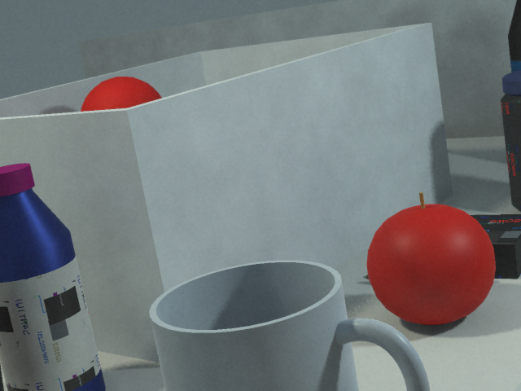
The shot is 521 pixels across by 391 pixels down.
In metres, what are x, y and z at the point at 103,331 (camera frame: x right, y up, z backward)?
(-0.109, -0.095, -0.612)

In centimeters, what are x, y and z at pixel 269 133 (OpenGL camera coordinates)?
(0.7, 4.6, -64.3)

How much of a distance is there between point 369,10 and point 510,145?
49.1 centimetres

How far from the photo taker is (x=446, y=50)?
114.8 centimetres

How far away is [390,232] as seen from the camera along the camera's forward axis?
55.0 cm

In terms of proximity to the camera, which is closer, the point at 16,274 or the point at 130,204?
the point at 16,274

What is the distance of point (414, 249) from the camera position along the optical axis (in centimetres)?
53.3

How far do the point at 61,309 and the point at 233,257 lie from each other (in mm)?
138

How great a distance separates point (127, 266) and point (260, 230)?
0.107m

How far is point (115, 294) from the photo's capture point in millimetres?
593

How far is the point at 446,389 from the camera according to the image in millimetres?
479

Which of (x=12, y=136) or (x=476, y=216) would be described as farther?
(x=476, y=216)

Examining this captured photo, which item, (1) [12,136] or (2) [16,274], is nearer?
(2) [16,274]

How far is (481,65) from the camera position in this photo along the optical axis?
3.697 ft

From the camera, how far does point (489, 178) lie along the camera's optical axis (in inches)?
35.69

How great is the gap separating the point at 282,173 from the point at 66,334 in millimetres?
212

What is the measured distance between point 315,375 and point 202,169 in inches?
9.59

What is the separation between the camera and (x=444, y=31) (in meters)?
1.142

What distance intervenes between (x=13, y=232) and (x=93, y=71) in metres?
1.053

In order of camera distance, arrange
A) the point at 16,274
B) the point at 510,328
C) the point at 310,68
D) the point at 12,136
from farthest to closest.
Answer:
1. the point at 310,68
2. the point at 12,136
3. the point at 510,328
4. the point at 16,274

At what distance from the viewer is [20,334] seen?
0.513 m

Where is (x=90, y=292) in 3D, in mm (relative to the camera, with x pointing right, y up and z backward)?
(-118, -67, -609)

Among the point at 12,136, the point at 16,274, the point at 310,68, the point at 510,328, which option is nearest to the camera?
the point at 16,274
